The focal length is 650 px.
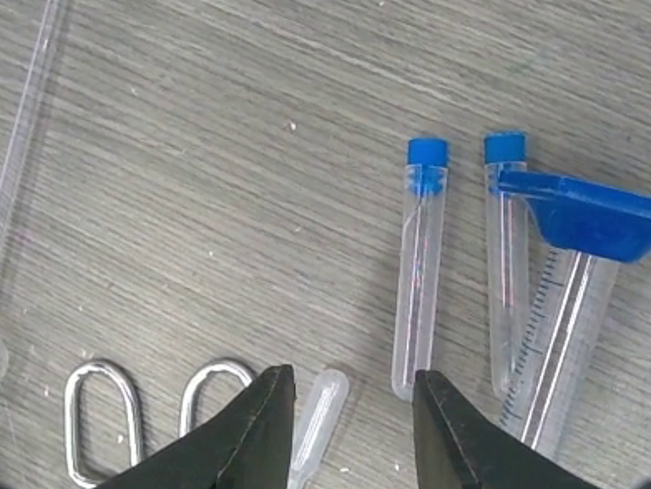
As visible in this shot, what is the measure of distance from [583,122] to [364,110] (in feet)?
0.23

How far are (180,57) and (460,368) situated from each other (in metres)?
0.15

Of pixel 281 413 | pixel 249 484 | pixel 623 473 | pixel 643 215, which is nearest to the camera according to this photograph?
pixel 249 484

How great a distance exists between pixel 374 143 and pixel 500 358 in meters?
0.08

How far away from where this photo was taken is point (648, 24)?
0.20 metres

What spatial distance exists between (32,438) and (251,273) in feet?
0.36

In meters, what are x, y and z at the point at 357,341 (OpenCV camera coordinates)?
(0.011, 0.033, 0.222)

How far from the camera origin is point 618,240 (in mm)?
166

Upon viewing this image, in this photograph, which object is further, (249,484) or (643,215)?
(643,215)

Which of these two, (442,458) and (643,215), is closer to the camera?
(442,458)

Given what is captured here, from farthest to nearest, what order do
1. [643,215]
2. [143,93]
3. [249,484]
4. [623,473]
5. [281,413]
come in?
[143,93] > [623,473] > [643,215] > [281,413] > [249,484]

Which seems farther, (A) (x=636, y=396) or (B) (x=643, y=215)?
(A) (x=636, y=396)

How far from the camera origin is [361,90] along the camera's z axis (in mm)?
224

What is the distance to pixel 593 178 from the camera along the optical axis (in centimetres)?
20.6

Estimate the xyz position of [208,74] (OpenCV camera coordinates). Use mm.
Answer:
(-41, -59, 237)

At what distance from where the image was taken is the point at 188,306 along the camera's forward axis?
237mm

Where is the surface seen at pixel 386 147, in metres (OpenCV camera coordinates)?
(0.021, -0.032, 0.222)

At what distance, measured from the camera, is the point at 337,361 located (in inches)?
8.82

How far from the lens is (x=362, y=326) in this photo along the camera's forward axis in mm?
222

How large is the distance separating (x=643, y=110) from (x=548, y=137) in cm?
3.0

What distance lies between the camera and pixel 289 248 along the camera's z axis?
0.750ft

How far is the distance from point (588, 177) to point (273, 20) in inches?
4.65

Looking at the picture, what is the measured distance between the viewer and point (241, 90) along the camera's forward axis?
234 millimetres
